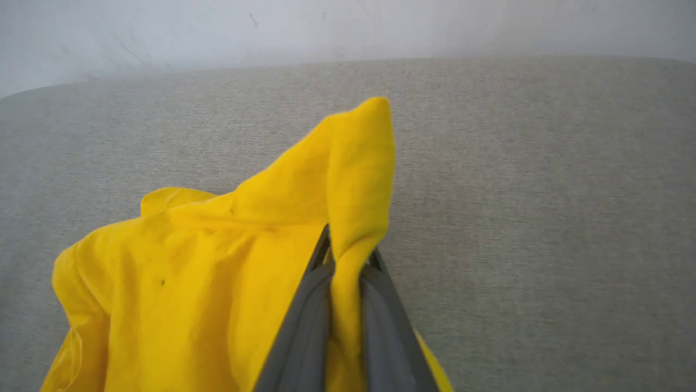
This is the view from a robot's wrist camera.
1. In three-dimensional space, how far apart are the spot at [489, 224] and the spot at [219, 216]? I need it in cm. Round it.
17 centimeters
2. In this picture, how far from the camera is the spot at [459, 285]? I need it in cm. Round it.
16 centimeters
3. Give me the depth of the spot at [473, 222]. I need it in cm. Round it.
18 centimeters
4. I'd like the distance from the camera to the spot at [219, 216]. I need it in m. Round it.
0.16 meters
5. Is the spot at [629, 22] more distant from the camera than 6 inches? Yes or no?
yes
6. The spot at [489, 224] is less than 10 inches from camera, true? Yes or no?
yes
